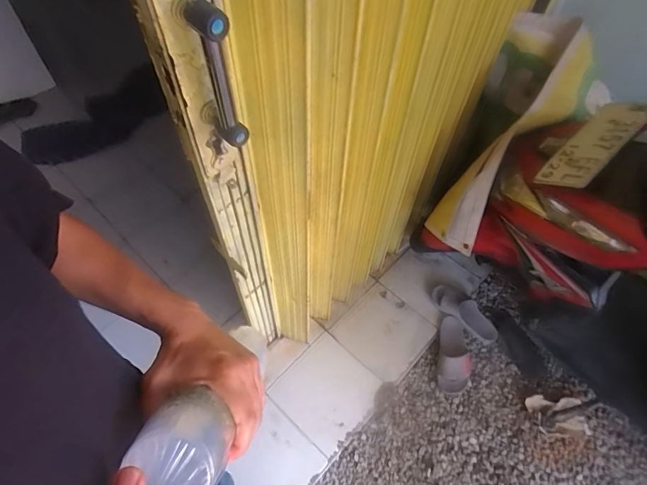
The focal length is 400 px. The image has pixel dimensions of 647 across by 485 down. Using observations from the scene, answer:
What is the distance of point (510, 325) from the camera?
142.3 centimetres

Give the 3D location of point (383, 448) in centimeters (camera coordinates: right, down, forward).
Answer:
(18.1, 62.3, 122.0)

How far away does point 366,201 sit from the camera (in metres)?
1.062

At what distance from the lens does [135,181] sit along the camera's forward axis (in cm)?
170.5

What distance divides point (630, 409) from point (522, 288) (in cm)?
48.6

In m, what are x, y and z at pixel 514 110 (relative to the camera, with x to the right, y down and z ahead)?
(0.538, -0.372, 1.139)

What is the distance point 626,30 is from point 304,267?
3.576 ft

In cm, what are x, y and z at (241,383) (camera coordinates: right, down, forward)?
(-7.7, 13.2, 37.8)

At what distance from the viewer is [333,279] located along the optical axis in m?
1.271

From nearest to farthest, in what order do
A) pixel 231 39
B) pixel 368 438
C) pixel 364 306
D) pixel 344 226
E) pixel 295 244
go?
pixel 231 39 < pixel 295 244 < pixel 344 226 < pixel 368 438 < pixel 364 306

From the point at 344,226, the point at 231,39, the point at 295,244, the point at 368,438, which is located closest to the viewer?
the point at 231,39

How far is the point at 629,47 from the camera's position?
3.636ft

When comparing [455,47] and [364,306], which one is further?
[364,306]

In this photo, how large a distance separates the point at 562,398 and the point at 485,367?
24.3cm

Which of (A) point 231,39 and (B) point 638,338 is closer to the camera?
(A) point 231,39

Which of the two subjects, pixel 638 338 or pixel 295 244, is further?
pixel 638 338

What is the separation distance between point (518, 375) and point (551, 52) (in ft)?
3.219

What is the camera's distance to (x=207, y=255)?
1586 millimetres

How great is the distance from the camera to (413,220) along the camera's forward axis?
57.69 inches

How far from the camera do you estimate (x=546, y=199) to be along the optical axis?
32.32 inches

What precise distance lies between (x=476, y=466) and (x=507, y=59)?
1150mm

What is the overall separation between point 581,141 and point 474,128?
0.446 metres

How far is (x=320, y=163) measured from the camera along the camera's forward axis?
814 millimetres
